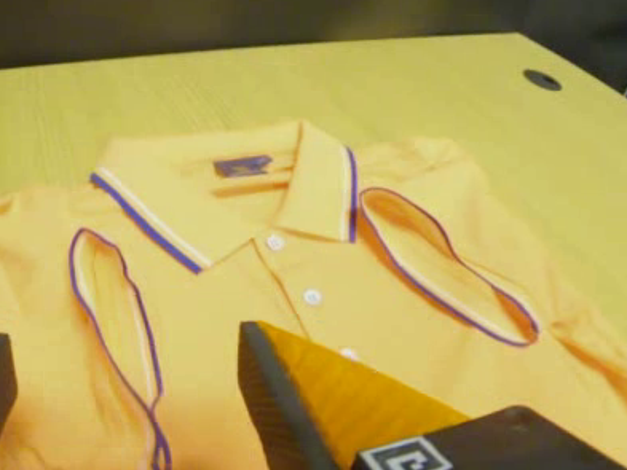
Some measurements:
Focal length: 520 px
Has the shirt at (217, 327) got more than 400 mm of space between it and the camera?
nope
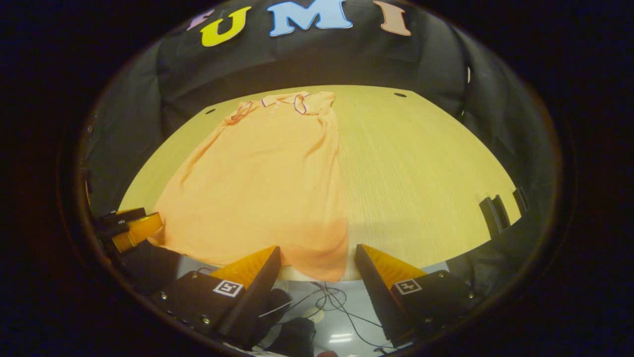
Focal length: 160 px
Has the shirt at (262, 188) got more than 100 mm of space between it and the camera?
yep
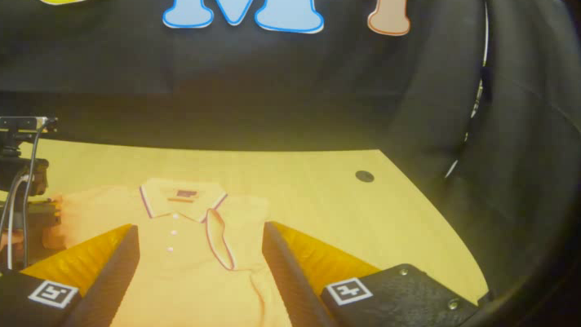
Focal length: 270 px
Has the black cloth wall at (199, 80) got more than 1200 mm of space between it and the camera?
nope
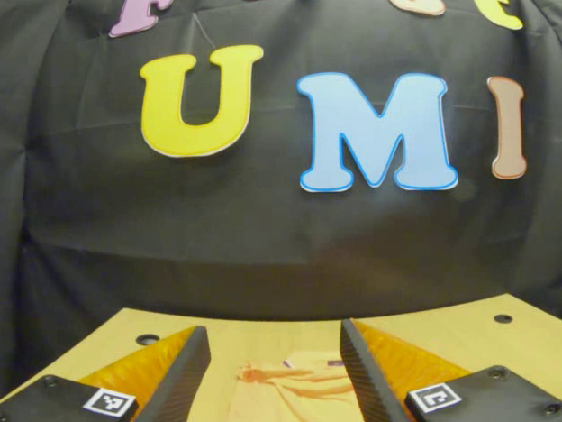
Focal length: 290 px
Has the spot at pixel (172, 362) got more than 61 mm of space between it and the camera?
yep
